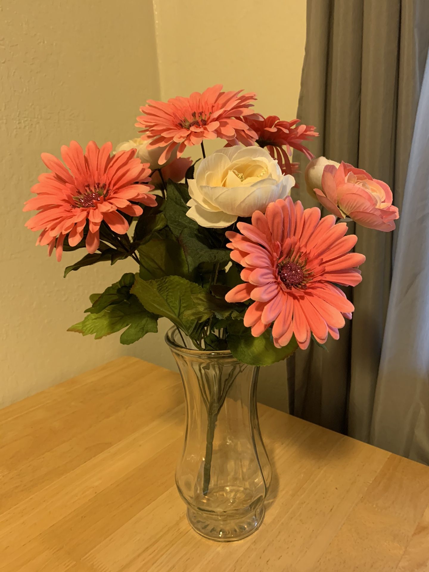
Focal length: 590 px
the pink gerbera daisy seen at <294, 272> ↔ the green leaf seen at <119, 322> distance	0.218 meters
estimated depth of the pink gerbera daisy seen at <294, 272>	0.530 meters
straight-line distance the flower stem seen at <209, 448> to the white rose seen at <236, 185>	0.322 meters
